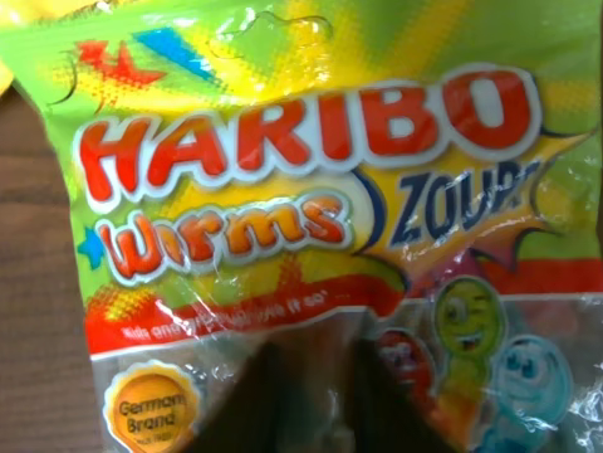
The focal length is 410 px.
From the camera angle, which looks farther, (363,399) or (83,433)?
(83,433)

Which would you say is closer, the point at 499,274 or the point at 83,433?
the point at 499,274

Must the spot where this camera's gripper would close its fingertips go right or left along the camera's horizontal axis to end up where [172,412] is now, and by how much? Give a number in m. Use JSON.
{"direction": "left", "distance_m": 0.029}

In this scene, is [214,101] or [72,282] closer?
[214,101]

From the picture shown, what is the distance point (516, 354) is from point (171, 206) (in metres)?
0.079

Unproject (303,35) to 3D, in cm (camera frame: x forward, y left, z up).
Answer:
(9.2, -0.1, 4.3)

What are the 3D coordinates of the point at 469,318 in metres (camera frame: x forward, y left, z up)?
(0.083, -0.035, -0.019)

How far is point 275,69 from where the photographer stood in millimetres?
92

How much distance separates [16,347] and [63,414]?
0.080 feet

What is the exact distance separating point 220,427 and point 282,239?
0.123 ft

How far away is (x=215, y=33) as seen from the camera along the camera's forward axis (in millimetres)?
93

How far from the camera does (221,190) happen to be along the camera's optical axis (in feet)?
0.287

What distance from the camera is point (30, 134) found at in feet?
0.427

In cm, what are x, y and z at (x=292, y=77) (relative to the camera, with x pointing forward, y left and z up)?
(9.1, 0.2, 3.3)

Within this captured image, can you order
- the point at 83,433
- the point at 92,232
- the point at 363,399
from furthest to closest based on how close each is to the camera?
the point at 83,433, the point at 92,232, the point at 363,399

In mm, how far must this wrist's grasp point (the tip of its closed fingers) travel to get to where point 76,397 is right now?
71

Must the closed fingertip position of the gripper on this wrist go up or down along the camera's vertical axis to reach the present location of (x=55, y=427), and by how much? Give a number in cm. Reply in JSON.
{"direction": "down", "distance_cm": 2.3}

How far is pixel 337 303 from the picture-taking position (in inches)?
3.36

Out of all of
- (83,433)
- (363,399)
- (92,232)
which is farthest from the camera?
(83,433)

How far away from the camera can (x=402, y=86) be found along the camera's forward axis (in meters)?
0.086

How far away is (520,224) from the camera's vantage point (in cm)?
8.4

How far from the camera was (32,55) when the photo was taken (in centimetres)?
9.8

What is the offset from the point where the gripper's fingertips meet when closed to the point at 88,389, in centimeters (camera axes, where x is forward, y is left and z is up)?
(2.2, 6.3, -1.2)

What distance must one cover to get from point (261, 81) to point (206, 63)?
1.4 centimetres

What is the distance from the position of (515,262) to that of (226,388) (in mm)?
66

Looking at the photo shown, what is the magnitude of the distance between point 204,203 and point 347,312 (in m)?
0.038

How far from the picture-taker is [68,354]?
0.119 metres
